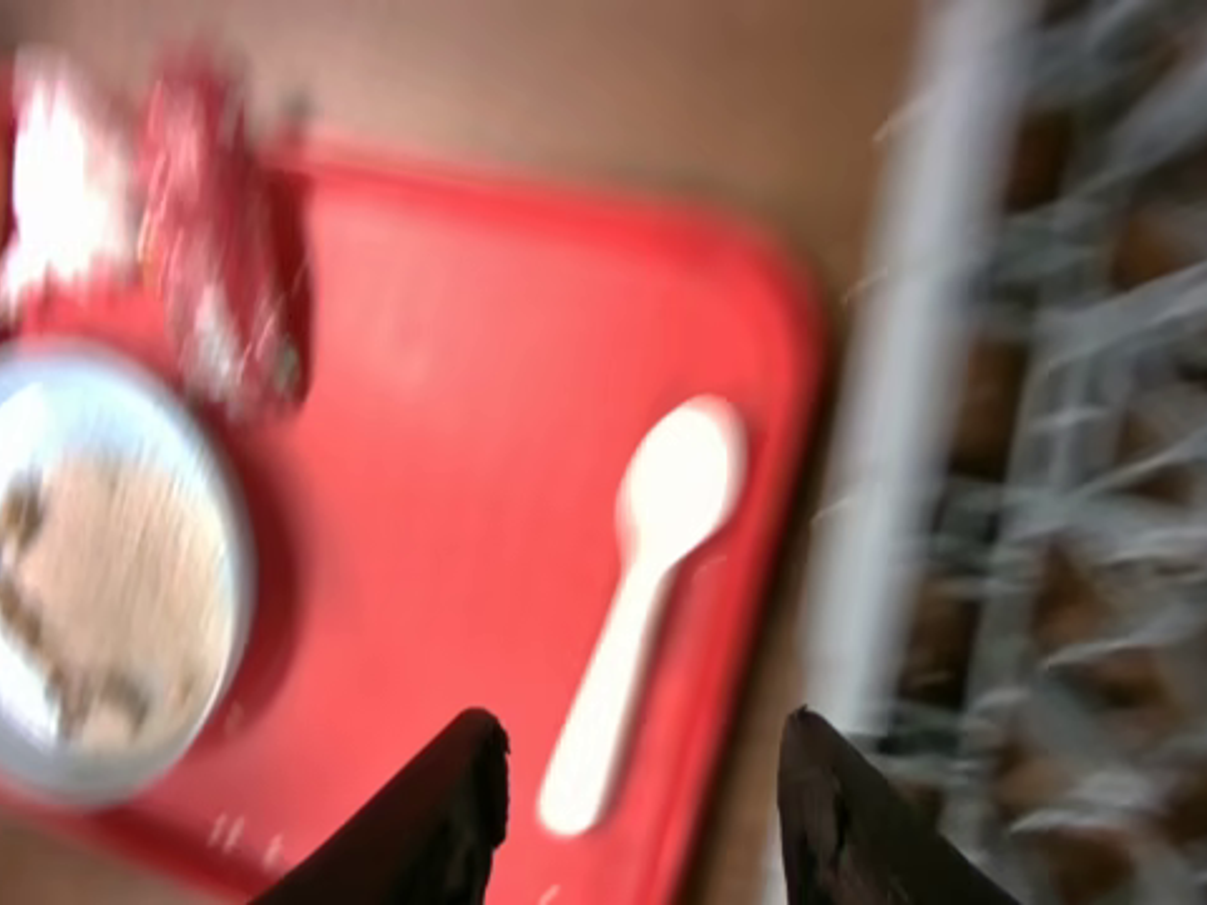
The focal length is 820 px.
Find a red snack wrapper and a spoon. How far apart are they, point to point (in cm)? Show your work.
Red snack wrapper: pixel (207, 214), depth: about 30.1 cm
Spoon: pixel (682, 476), depth: about 28.4 cm
Gap across the image: about 20.0 cm
Depth gap = 30.1 - 28.4 = 1.7 cm
Total distance = sqrt(gap across the image^2 + depth gap^2) = sqrt(20.0^2 + 1.7^2) = 20.1 cm
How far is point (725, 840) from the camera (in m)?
0.287
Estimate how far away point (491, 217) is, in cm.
30.1
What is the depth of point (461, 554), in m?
0.310
